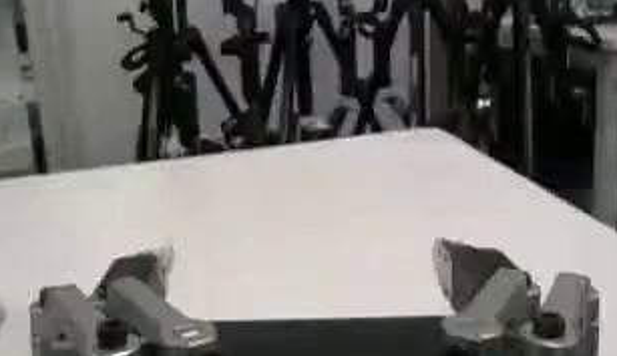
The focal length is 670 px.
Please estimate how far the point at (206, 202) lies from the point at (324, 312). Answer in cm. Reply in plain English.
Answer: The estimated distance from the point at (324, 312) to the point at (206, 202) is 22.5 cm.
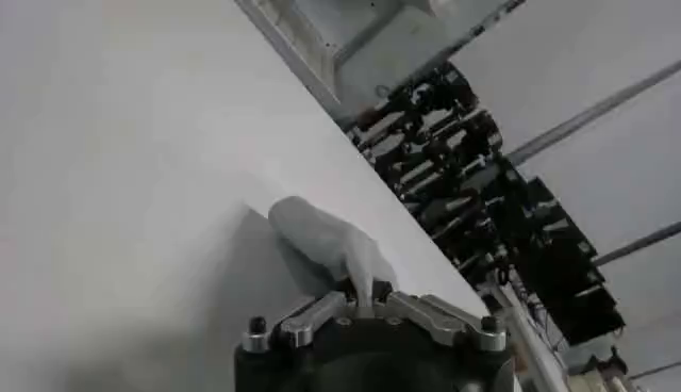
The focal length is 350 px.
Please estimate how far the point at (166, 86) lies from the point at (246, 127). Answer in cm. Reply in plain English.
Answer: The estimated distance from the point at (246, 127) to the point at (166, 86) is 8.4 cm.
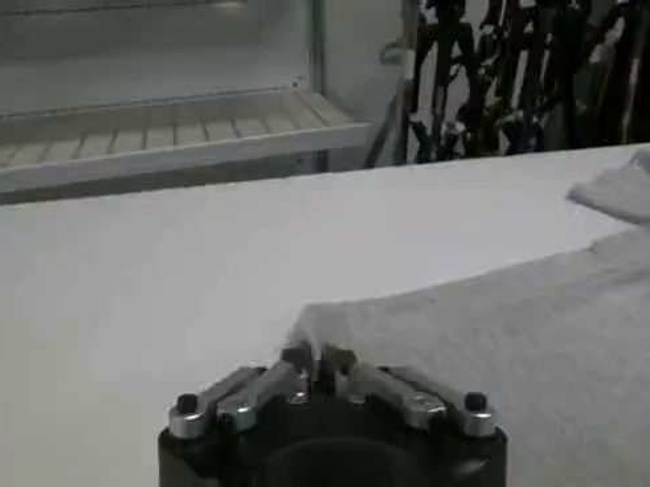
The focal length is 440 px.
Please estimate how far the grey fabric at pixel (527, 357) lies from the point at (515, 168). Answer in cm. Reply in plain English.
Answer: The estimated distance from the point at (515, 168) to the grey fabric at pixel (527, 357) is 29.1 cm.
